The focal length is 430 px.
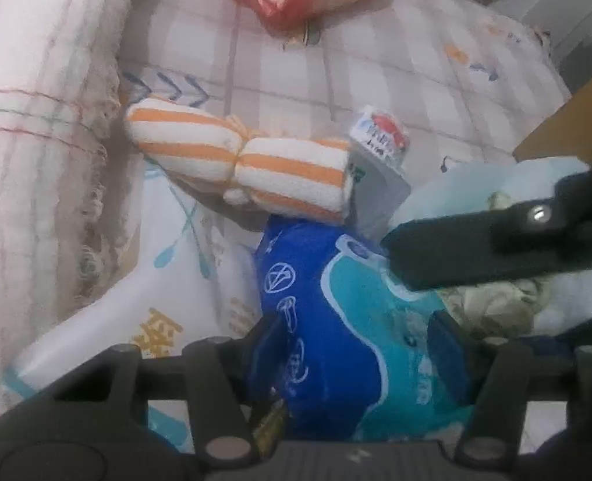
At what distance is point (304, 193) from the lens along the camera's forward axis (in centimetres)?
18.9

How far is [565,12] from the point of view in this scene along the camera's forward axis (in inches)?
50.99

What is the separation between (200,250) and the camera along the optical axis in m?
0.182

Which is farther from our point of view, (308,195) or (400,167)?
(400,167)

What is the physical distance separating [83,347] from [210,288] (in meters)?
0.059

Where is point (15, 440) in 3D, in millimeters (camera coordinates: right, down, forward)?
(-50, 34, 58)

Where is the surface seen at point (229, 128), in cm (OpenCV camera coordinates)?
(-3.5, -5.7, 21.8)

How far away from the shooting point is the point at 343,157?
19.2cm

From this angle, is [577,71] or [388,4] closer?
[388,4]

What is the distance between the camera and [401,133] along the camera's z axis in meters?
0.260

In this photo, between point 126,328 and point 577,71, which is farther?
point 577,71

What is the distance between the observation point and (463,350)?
10.4 centimetres

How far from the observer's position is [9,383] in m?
0.125

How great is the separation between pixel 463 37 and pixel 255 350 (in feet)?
1.594

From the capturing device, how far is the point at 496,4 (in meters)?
1.460

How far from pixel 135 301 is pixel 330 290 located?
0.077 meters

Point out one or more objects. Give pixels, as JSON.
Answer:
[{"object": "orange-striped rolled towel", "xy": [243, 161]}]

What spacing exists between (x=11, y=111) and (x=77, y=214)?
0.187 ft
